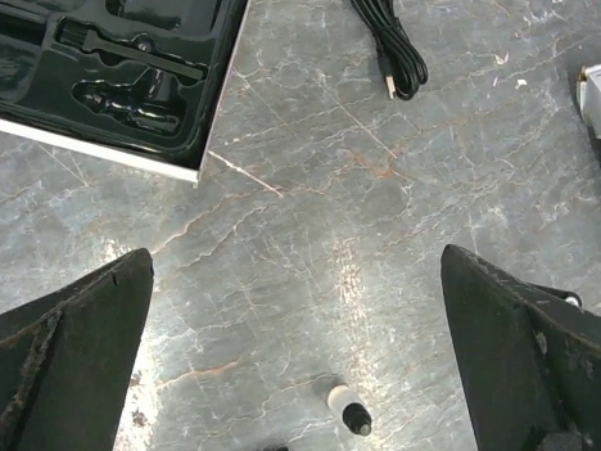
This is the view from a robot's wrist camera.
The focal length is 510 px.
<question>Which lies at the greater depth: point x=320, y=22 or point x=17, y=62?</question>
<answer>point x=320, y=22</answer>
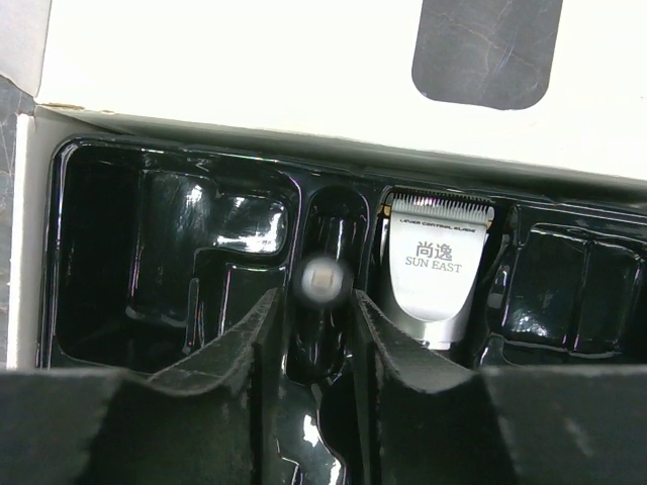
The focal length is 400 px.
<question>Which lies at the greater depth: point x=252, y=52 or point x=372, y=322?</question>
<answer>point x=252, y=52</answer>
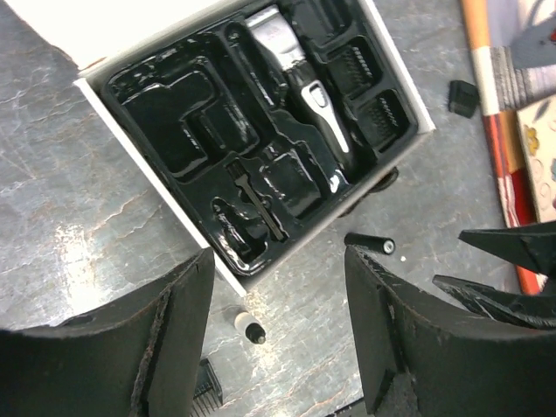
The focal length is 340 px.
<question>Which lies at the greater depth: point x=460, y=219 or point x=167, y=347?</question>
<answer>point x=460, y=219</answer>
